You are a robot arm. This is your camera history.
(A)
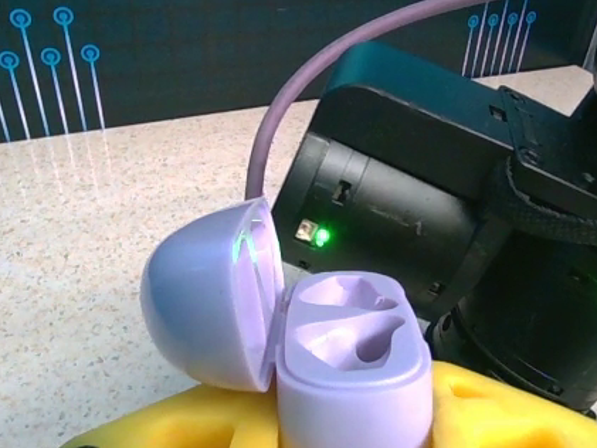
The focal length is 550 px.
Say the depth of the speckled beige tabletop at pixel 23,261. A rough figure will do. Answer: From the viewpoint of this photo, the speckled beige tabletop at pixel 23,261 is 18 inches away.
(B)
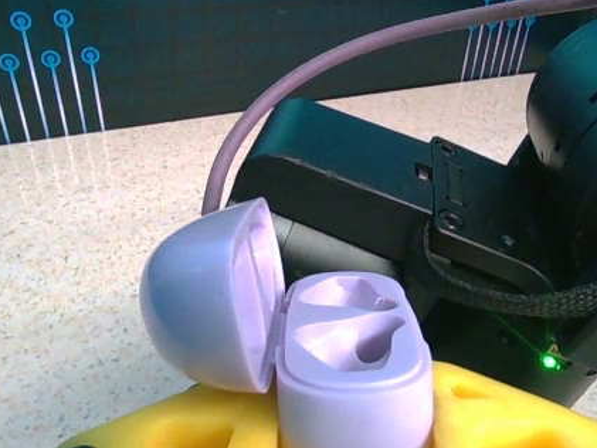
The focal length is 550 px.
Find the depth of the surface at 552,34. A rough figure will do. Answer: The estimated depth of the surface at 552,34 from the camera is 32 inches.
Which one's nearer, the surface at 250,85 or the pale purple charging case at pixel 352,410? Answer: Of the surface at 250,85 and the pale purple charging case at pixel 352,410, the lower depth value goes to the pale purple charging case at pixel 352,410.
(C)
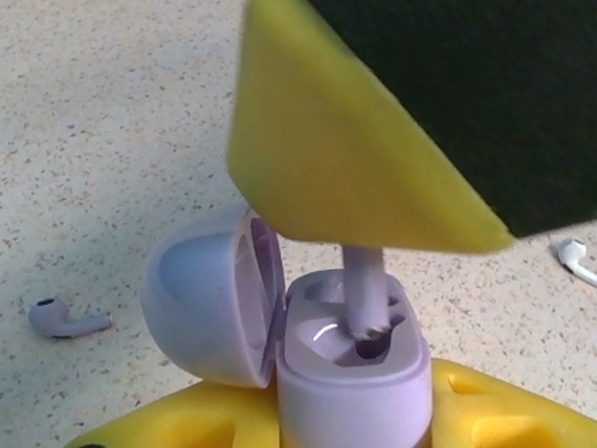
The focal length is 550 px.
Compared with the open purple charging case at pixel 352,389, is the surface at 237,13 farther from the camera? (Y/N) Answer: Y.
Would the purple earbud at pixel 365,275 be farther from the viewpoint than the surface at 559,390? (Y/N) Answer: N.
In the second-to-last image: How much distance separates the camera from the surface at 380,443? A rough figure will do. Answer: The surface at 380,443 is at a depth of 3 inches.
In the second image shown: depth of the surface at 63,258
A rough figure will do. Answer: Relative to the camera, the surface at 63,258 sits at a depth of 18 inches.
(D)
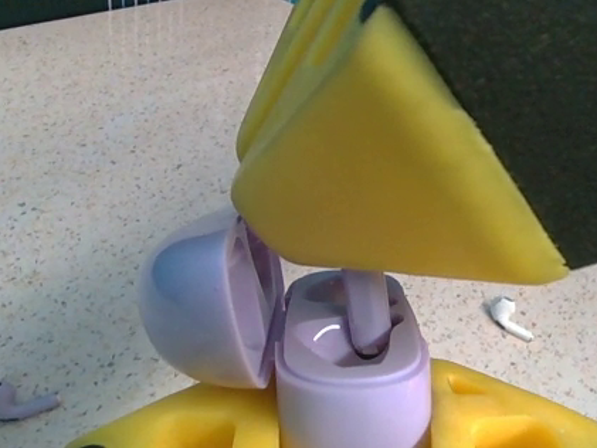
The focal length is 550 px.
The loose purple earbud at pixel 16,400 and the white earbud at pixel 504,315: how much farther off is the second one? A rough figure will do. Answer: The range offset of the white earbud at pixel 504,315 beyond the loose purple earbud at pixel 16,400 is 3 inches.
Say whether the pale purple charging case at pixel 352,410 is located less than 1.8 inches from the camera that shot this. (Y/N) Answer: N.
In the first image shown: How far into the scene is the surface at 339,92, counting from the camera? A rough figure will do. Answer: Looking through the camera, the surface at 339,92 is about 5 inches away.
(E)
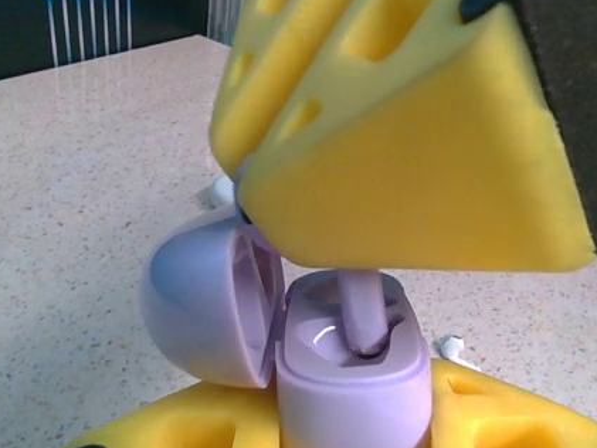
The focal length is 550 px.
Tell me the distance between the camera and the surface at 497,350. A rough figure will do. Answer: The surface at 497,350 is at a depth of 15 inches.
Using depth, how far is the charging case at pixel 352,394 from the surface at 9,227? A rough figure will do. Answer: The vector from the charging case at pixel 352,394 to the surface at 9,227 has a length of 16 inches.
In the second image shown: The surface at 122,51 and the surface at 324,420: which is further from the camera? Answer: For the surface at 122,51 versus the surface at 324,420, the deeper object is the surface at 122,51.
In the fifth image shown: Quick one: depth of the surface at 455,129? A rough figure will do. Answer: The range from the camera to the surface at 455,129 is 2 inches.
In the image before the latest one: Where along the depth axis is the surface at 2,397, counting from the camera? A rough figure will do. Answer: The z-distance from the camera to the surface at 2,397 is 10 inches.
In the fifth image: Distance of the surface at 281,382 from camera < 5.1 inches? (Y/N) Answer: Y.
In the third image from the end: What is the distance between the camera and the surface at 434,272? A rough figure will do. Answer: The camera sees the surface at 434,272 at a depth of 12 inches.
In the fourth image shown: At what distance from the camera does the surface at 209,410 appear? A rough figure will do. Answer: The camera is separated from the surface at 209,410 by 3 inches.
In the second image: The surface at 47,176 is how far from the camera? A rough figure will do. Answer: Looking through the camera, the surface at 47,176 is about 22 inches away.
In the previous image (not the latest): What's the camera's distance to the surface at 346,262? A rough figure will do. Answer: The surface at 346,262 has a depth from the camera of 3 inches.
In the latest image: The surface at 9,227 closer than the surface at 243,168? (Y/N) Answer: N.
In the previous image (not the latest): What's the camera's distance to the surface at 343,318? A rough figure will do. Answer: Judging by eye, the surface at 343,318 is 3 inches from the camera.
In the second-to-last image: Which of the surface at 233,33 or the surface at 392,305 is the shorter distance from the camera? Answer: Out of the surface at 233,33 and the surface at 392,305, closest to the camera is the surface at 392,305.
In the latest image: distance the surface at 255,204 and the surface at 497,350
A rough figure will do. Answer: The surface at 255,204 and the surface at 497,350 are 14 inches apart.
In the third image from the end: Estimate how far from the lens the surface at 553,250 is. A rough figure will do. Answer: Measured from the camera, the surface at 553,250 is 13 inches away.
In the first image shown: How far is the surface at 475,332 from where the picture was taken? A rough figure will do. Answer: The distance between the lens and the surface at 475,332 is 7 inches.
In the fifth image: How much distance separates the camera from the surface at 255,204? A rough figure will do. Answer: Judging by eye, the surface at 255,204 is 3 inches from the camera.
